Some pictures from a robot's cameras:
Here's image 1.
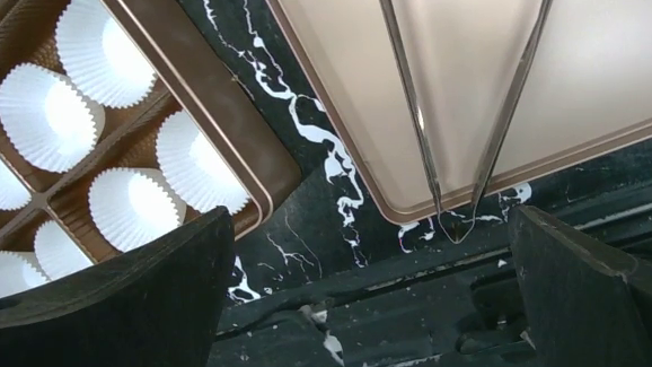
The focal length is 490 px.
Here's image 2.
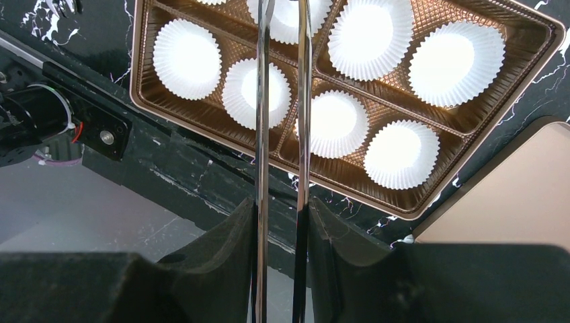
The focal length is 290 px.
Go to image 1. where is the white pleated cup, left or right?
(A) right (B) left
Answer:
(B)
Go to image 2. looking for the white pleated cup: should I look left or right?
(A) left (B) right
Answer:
(B)
